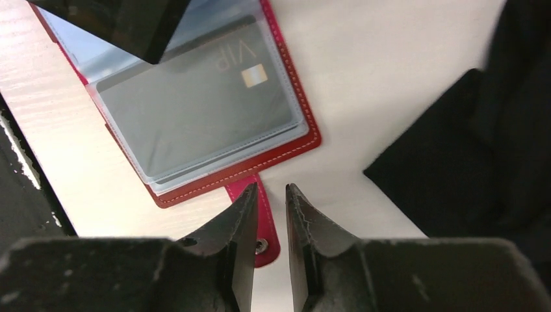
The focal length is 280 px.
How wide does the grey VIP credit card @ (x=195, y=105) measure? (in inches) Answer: 2.2 in
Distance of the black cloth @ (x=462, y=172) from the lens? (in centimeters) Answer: 15.4 cm
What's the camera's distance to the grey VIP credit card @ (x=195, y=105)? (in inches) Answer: 5.6 in
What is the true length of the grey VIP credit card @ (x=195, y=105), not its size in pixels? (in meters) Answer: 0.090 m
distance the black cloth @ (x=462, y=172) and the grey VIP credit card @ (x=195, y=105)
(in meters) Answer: 0.148 m
